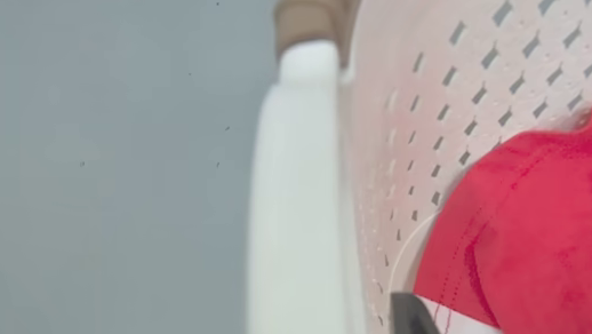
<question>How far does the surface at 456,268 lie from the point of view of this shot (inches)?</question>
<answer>6.8 in</answer>
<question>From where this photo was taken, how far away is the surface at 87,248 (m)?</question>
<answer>0.227 m</answer>
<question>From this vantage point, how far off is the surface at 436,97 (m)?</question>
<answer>0.138 m</answer>
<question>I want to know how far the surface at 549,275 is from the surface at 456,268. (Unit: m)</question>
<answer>0.029 m</answer>
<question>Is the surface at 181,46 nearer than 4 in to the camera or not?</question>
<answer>no</answer>
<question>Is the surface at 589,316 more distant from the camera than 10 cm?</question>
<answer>yes</answer>
